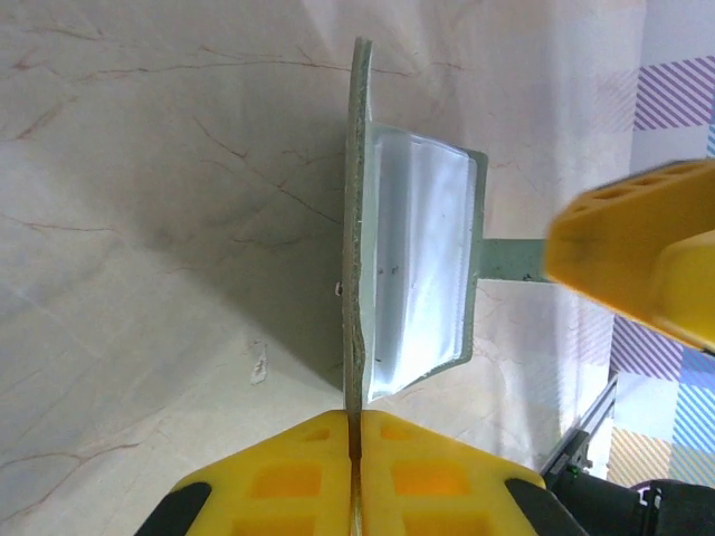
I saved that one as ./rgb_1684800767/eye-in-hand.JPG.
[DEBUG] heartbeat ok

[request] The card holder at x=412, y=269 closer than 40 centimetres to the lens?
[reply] Yes
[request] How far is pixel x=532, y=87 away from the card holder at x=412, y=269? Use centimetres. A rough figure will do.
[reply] 18 centimetres
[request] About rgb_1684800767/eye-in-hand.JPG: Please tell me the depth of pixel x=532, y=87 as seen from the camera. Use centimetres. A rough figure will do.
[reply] 27 centimetres
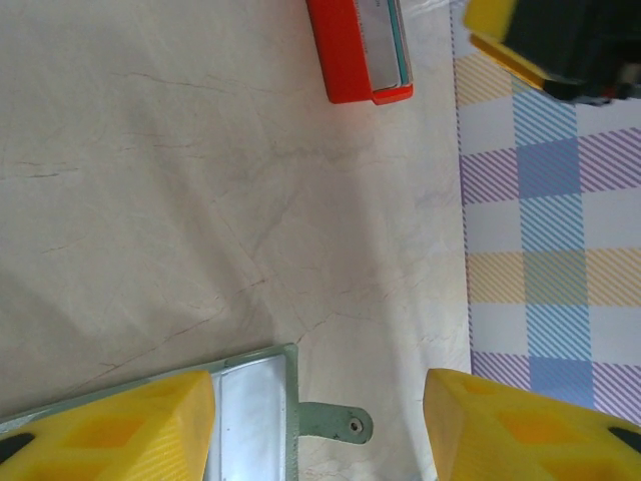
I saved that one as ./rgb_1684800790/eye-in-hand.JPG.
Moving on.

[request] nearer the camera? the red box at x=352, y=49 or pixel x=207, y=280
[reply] Pixel x=207, y=280
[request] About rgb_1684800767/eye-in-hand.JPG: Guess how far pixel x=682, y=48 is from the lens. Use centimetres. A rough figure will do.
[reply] 59 centimetres
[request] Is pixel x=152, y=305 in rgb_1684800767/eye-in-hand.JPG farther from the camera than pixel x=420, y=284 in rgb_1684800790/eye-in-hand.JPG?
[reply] No
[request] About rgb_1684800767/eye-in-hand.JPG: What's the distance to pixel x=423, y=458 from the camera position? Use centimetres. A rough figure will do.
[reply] 7 centimetres
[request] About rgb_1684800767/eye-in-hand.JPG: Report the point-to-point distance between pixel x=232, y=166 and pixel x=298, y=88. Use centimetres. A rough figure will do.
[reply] 3 centimetres
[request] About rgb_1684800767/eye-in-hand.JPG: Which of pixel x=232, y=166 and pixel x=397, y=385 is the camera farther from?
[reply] Pixel x=397, y=385
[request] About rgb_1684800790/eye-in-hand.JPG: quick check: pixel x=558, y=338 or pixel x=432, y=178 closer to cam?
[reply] Pixel x=432, y=178
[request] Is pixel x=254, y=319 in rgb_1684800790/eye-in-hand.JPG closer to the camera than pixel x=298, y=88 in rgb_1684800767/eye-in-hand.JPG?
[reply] No
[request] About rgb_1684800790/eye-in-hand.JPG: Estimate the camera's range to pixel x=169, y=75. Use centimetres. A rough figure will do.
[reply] 19 centimetres
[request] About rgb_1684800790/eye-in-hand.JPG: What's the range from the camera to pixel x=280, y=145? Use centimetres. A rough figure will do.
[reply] 26 centimetres
